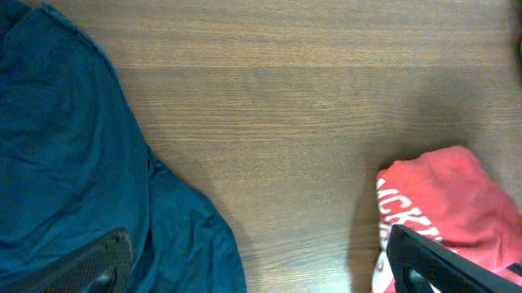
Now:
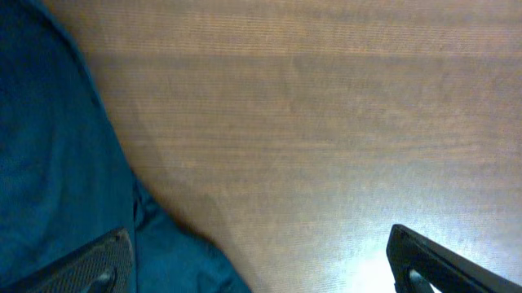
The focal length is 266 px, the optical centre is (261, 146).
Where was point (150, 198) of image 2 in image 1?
[158, 159]
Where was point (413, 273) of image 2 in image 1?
on the gripper
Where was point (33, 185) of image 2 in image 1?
[81, 150]
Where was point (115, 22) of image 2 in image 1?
[134, 48]
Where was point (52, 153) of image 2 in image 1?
[94, 129]
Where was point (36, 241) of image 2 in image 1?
[82, 187]
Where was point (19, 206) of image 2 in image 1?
[72, 164]
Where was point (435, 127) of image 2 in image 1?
[350, 112]
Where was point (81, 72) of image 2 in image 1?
[113, 78]
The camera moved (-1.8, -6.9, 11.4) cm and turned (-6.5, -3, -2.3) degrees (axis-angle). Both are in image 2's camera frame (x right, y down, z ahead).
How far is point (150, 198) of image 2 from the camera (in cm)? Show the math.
In image 1: (158, 159)
Lens distortion: small
Without the rotation = (158, 159) rotated by (6.5, 3, 2.3) degrees = (174, 125)
Shift in y = 125 - 198 = -73 px
Pixels from centre = 125 - 146 = -21 px
Depth = (focal length * move down - pixels from centre * move ahead) / shift = (266 * (-6.9) - (-21) * 11.4) / (-73) = (-1835.4 - (-239.4)) / (-73) = -1596 / (-73) = 21.9 cm
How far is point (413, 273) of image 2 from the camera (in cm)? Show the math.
In image 1: it moves with the camera, so can't triangulate
Depth by eye ~ 8.2 cm
